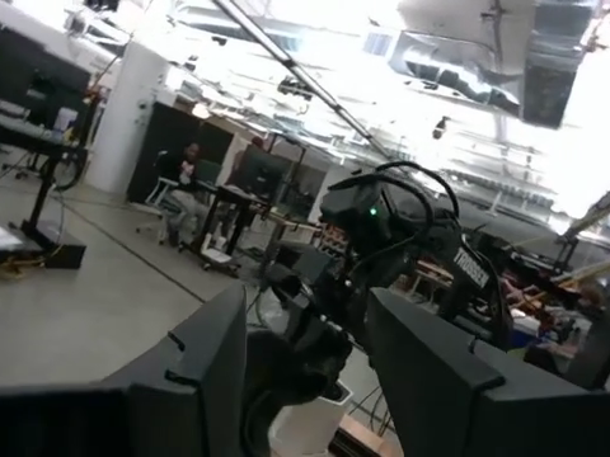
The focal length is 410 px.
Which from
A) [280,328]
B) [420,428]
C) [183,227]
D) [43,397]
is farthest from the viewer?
[183,227]

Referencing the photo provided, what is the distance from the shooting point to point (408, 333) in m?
0.082

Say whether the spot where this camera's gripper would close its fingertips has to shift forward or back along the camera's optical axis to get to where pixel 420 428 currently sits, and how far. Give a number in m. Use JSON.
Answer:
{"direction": "back", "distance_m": 0.031}

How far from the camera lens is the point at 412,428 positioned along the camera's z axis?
0.266 feet

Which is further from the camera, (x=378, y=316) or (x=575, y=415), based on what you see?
(x=378, y=316)

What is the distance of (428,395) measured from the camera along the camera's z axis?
0.246 ft

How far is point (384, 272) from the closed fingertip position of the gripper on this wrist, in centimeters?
33.9

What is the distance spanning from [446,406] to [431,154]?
499.4cm

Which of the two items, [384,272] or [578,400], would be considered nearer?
[578,400]

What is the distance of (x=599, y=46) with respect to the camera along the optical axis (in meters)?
2.967

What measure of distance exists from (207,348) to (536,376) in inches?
2.07

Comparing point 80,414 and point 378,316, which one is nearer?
point 80,414

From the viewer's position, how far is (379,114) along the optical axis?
4.879 m

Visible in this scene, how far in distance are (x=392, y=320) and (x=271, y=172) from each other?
4.784 meters

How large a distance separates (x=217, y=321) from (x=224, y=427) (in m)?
0.020

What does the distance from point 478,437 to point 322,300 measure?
1.212ft

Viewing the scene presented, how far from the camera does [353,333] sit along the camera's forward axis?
0.437m

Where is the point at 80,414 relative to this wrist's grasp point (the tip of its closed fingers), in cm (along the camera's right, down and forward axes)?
(-2.2, -0.4, -7.5)

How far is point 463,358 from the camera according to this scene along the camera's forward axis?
70mm

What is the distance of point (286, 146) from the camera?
196.27 inches

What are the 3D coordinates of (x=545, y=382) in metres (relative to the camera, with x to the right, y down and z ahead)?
(0.036, 0.023, 0.064)

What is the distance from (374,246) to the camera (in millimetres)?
431

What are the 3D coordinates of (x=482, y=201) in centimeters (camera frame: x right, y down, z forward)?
(194.1, -30.0, 467.3)

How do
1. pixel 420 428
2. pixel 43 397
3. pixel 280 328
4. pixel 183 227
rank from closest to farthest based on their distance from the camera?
pixel 43 397 < pixel 420 428 < pixel 280 328 < pixel 183 227

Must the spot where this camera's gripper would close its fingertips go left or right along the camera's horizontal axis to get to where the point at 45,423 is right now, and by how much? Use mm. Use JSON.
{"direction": "left", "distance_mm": 25}

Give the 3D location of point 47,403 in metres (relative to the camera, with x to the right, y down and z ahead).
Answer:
(-0.022, 0.015, 0.034)
